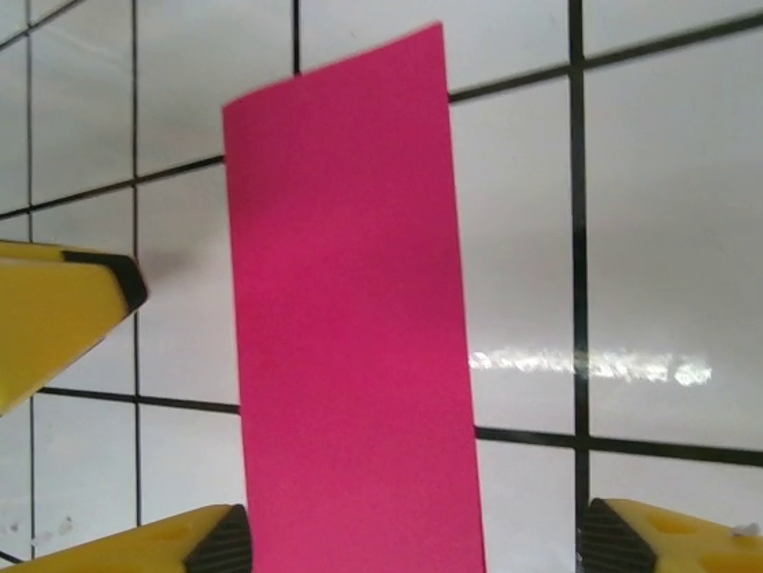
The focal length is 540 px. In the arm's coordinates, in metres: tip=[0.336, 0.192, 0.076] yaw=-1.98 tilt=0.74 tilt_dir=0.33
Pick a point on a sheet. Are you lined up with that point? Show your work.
Sheet: at (351, 352)
Going straight down, the gripper lands at: (540, 464)
Error right in the picture ≈ -0.063 m
Error up in the picture ≈ 0.033 m
Picture right, in the arm's axes = (cos(yaw), sin(yaw)) = (cos(-1.98), sin(-1.98)) = (-0.398, -0.917)
Picture up, in the arm's axes = (-sin(yaw), cos(yaw)) = (0.917, -0.398)
Move = error right * picture right + error up * picture up = -0.063 * (-0.398, -0.917) + 0.033 * (0.917, -0.398) = (0.055, 0.045) m
New position = tip + move = (0.336, 0.192) + (0.055, 0.045) = (0.391, 0.237) m
Distance to move = sqrt(0.055^2 + 0.045^2) = 0.071 m
Lined up (within 0.02 m)? 0.071 >= 0.02, so no
